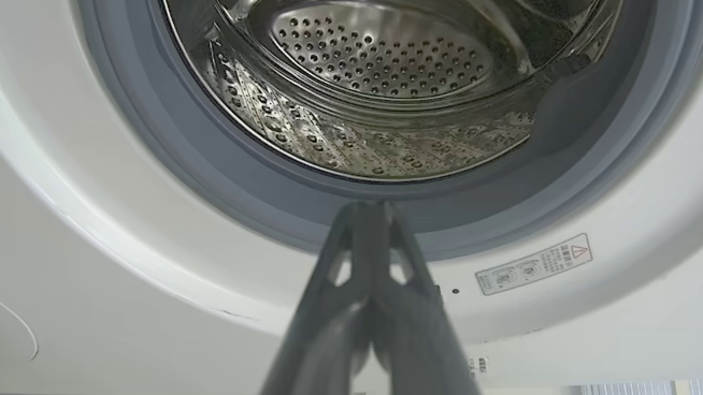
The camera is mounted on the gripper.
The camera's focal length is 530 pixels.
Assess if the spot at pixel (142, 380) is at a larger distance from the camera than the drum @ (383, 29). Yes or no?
no

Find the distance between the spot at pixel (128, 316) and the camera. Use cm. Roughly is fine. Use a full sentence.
The spot at pixel (128, 316) sits 44 centimetres from the camera.

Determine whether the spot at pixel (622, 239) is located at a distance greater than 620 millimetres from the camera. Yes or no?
no

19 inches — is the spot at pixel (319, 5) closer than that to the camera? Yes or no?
no

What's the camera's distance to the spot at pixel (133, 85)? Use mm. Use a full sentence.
Relative to the camera, the spot at pixel (133, 85) sits at a depth of 338 millimetres.

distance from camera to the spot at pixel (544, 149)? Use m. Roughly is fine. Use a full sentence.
The spot at pixel (544, 149) appears at a camera distance of 0.36 metres.

